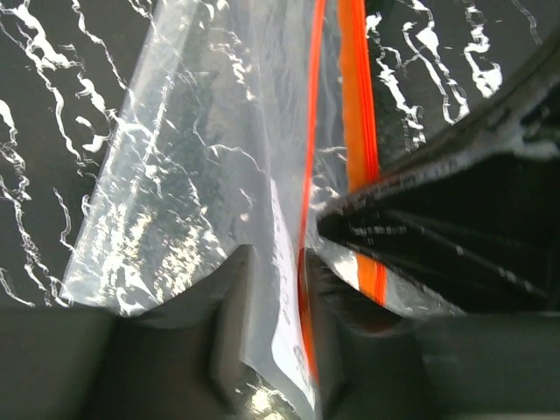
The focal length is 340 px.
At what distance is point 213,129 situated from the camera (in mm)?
271

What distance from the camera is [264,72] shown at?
275mm

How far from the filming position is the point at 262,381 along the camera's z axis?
0.259m

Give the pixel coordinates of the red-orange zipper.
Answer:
[355, 105]

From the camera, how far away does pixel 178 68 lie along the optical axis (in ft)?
0.897

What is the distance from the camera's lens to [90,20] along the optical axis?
27.5cm

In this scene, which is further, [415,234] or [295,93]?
[295,93]

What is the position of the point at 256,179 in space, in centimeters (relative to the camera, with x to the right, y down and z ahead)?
(-1.9, -2.6, 26.9)

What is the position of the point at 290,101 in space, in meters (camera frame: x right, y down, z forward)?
(0.008, -0.090, 0.274)

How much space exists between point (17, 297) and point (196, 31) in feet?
0.826

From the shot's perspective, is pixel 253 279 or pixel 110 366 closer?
pixel 110 366

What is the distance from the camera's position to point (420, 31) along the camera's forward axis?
0.279 meters

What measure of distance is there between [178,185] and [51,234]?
0.106 metres

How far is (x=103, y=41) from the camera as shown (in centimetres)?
27.4

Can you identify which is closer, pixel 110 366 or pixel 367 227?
pixel 110 366

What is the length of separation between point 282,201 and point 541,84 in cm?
20.8

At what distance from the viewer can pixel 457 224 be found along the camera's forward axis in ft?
0.321

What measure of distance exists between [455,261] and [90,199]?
26.0 cm
